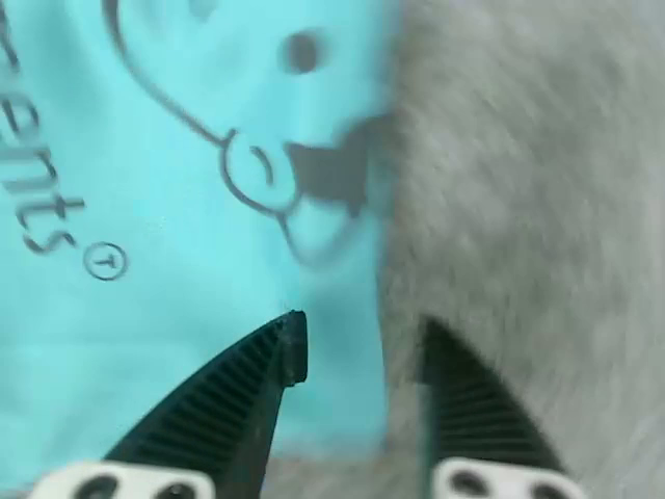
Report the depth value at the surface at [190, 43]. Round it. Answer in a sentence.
I'd estimate 0.15 meters.
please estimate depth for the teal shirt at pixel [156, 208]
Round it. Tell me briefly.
Approximately 0.16 meters.
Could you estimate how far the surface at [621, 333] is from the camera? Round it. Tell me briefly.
Around 0.21 meters.
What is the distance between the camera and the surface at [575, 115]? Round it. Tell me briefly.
Estimated at 0.18 meters.
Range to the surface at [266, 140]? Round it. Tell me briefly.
Maybe 0.16 meters.
